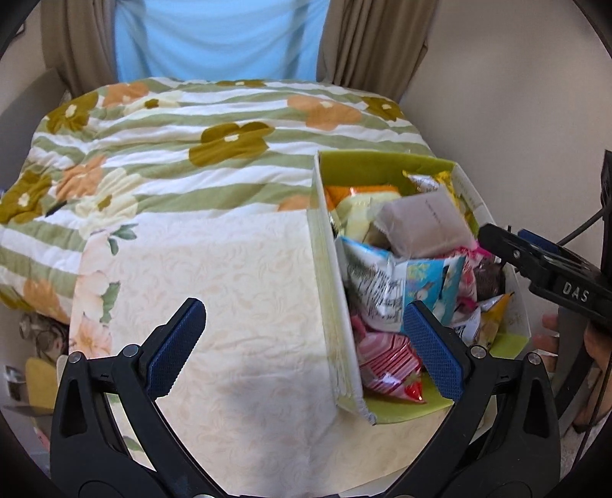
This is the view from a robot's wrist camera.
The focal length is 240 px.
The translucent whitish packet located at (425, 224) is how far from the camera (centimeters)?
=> Somewhere near 23.3 cm.
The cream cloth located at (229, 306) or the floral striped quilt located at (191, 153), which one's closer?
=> The cream cloth is in front.
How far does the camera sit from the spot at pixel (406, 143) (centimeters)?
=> The depth is 94.3 cm.
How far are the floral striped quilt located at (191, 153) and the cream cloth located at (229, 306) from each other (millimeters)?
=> Around 652 mm.
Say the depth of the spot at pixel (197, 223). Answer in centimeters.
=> Somewhere near 39.5 cm.
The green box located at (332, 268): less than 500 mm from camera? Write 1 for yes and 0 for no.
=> 1
